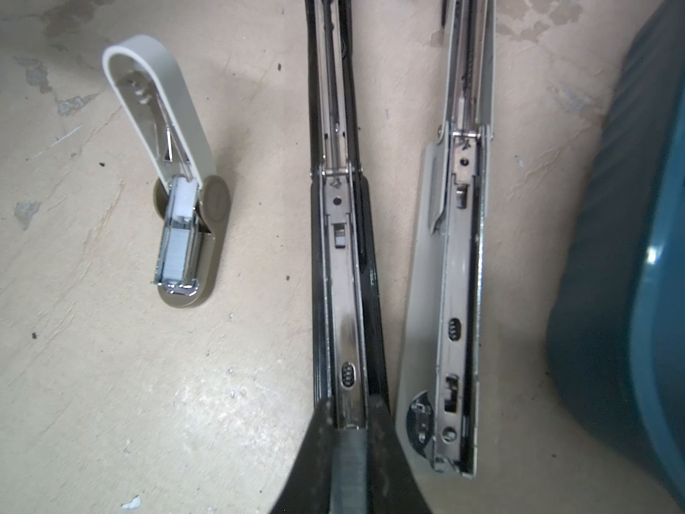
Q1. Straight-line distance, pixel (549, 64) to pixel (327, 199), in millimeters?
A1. 155

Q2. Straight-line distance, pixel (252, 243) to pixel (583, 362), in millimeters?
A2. 155

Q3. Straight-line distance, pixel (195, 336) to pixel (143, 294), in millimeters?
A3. 38

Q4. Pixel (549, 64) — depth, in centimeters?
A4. 16.5

